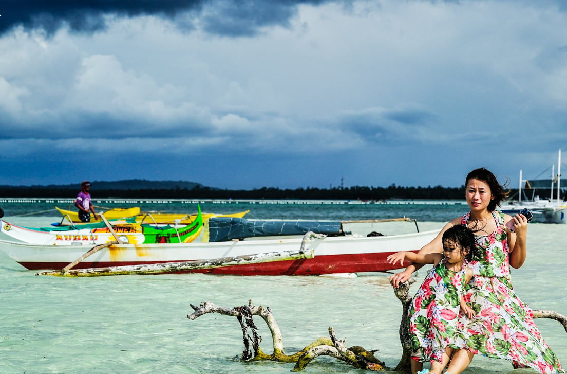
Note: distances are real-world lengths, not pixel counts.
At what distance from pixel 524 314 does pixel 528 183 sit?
6212 cm

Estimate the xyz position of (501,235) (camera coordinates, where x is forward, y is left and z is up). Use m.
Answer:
(4.30, -1.69, -0.38)

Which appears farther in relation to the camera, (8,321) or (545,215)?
(545,215)

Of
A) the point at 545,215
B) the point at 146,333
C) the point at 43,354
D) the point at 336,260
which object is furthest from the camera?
the point at 545,215

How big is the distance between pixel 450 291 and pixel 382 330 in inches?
124

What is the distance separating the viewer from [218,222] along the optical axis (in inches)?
575

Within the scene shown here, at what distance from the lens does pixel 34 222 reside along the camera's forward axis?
4126cm

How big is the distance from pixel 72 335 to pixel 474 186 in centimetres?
497

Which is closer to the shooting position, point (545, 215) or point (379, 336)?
point (379, 336)

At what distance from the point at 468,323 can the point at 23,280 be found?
10443mm

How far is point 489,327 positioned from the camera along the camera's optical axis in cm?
417

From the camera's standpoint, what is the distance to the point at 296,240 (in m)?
12.7

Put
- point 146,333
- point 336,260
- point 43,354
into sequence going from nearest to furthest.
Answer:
point 43,354 → point 146,333 → point 336,260

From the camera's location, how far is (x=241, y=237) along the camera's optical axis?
13987mm

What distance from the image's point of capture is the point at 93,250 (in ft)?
41.7

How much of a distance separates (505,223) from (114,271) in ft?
32.7

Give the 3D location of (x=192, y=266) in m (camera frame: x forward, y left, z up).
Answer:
(12.21, 1.94, -1.70)

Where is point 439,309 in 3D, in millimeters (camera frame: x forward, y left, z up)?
(4197, -1173, -921)

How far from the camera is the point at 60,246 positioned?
13242mm

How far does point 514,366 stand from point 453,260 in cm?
104

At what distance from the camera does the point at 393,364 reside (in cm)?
535

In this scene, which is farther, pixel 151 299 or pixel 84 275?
pixel 84 275

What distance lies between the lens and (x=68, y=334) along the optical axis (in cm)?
679
